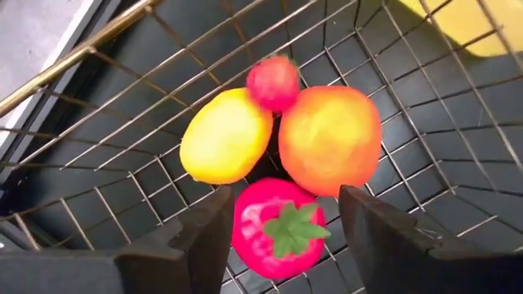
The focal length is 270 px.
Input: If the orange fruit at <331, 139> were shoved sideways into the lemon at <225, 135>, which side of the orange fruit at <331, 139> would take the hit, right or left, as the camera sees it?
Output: left
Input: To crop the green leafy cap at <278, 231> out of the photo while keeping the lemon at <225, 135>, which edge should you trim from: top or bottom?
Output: bottom
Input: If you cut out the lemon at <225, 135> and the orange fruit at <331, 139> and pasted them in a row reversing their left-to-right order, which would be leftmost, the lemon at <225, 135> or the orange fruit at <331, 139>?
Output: the orange fruit
